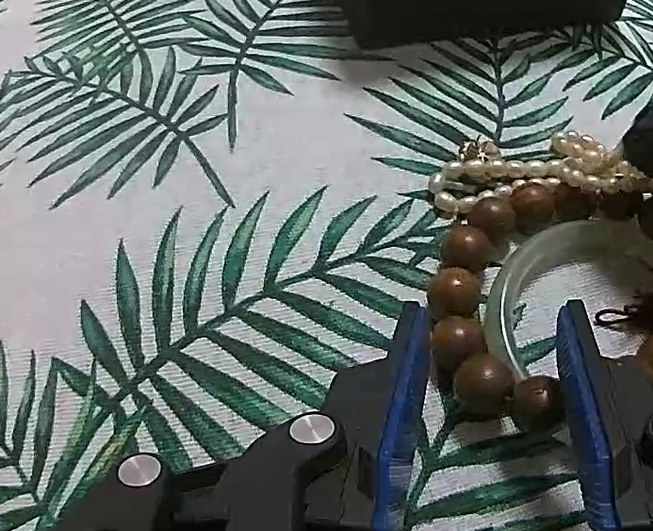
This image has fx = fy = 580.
Operator: Of the spot at (457, 261) and the spot at (69, 167), which has the smaller depth?
Robot: The spot at (457, 261)
Operator: Please estimate how far the spot at (524, 119) lies from the spot at (457, 261). I need it in millimetres. Roughly is fine.
Robot: About 73 mm
Operator: between the spot at (542, 357) and the spot at (524, 119) which is further from camera
Robot: The spot at (524, 119)
Operator: From the camera, how far is the spot at (276, 504) (millimetres)? Roughly is fine.
Robot: About 74 mm
Operator: Is it the spot at (119, 431) or the spot at (427, 209) that's farther from the camera?
Robot: The spot at (427, 209)
Operator: How much is the distance from the spot at (542, 357) to the spot at (276, 504) (millimetres)? Roughly is fine.
Robot: About 92 mm
